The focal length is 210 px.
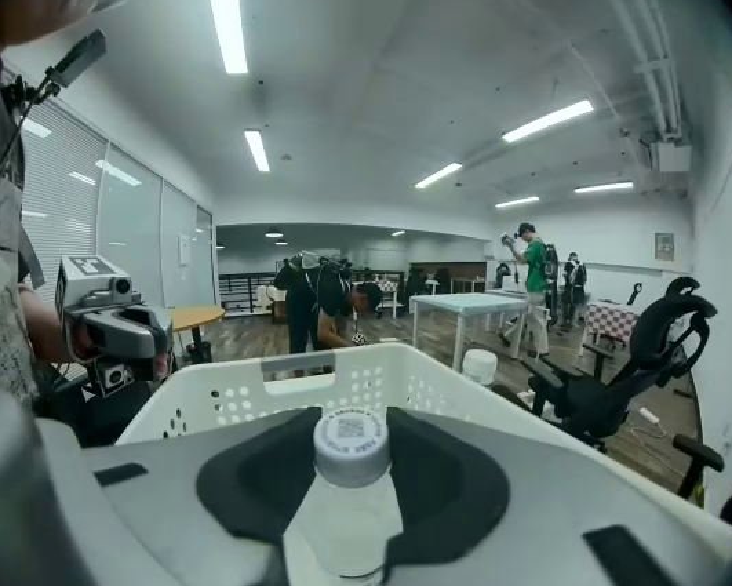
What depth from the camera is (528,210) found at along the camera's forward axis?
4.923 metres

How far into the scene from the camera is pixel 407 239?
20.492ft

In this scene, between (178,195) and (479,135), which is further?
(479,135)

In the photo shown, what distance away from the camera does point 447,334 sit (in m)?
3.498

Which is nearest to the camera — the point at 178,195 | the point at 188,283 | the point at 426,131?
the point at 178,195

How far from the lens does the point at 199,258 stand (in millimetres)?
3225

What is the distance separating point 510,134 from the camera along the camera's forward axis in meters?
2.043

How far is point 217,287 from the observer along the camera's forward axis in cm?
406.2

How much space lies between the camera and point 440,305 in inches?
83.26

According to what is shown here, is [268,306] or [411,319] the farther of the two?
[411,319]

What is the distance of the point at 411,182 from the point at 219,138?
14.765 ft

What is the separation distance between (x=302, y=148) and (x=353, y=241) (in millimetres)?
2828

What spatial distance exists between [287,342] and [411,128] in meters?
4.266

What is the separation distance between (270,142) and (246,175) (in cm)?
109.7

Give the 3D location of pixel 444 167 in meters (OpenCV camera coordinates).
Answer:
(1.384, -2.200, 3.274)

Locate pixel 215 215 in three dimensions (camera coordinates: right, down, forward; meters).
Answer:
(-3.365, -1.792, 3.936)

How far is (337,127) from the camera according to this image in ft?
10.516

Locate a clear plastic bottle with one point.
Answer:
(348,502)
